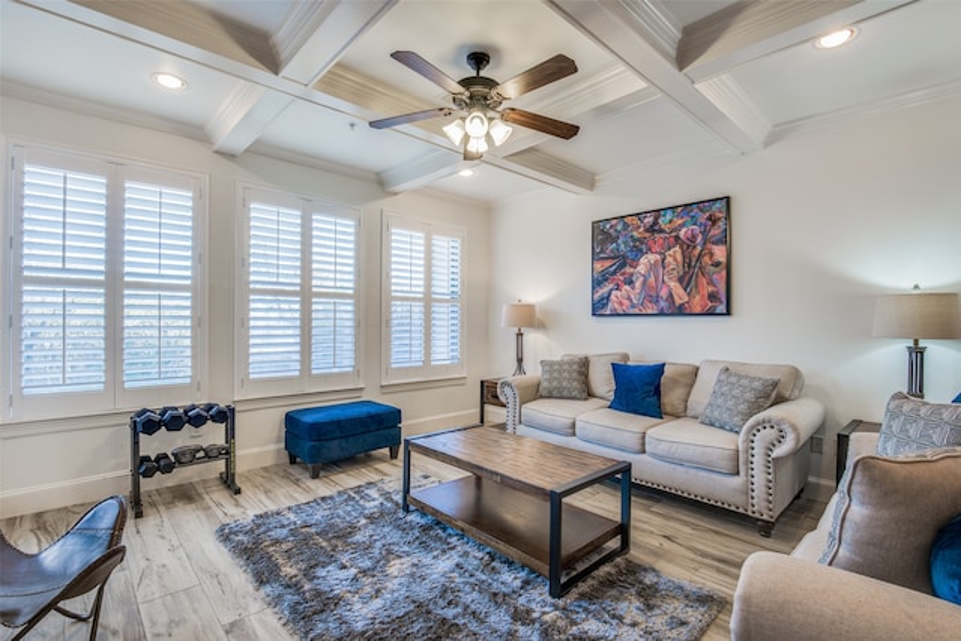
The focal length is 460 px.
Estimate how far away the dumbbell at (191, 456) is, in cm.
327.0
